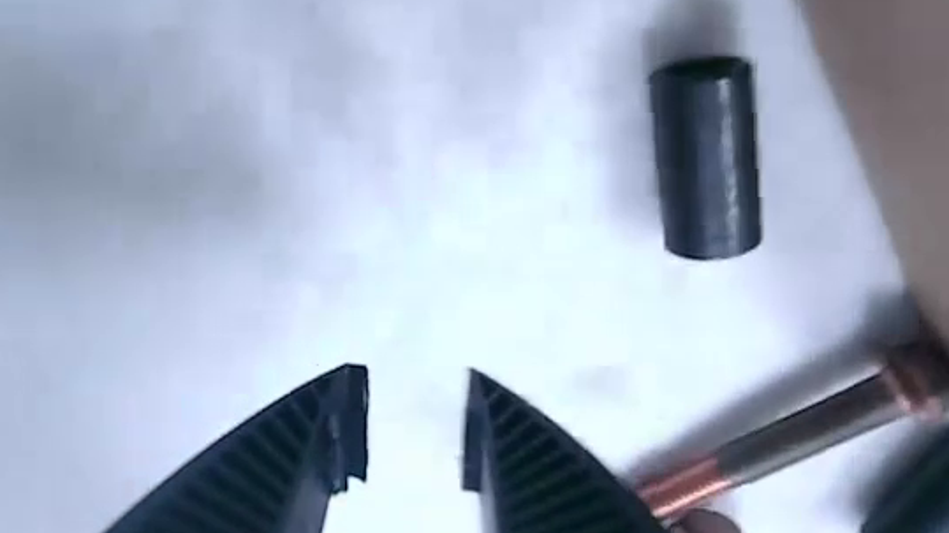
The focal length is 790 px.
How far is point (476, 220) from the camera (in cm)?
16.4
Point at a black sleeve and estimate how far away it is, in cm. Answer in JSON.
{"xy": [703, 155], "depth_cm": 14.2}
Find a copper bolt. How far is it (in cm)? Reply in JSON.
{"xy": [782, 445], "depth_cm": 17.3}
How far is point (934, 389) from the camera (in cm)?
16.1
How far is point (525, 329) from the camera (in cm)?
17.3
